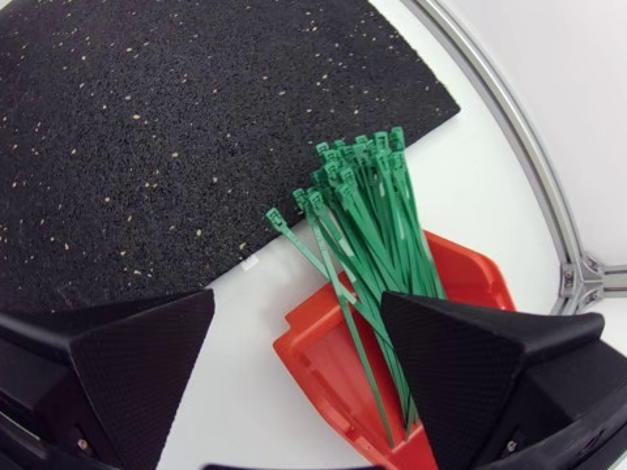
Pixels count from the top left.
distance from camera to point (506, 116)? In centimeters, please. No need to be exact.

From the lens, point (506, 116) is about 35 cm away.

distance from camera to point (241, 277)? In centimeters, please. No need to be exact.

From the lens, point (241, 277) is about 25 cm away.

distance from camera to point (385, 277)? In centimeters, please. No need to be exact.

From the lens, point (385, 277) is about 20 cm away.

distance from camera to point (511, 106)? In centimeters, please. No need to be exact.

From the lens, point (511, 106) is about 33 cm away.

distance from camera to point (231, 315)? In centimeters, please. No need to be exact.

From the lens, point (231, 315) is about 24 cm away.

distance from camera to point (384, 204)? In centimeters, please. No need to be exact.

From the lens, point (384, 204) is about 19 cm away.

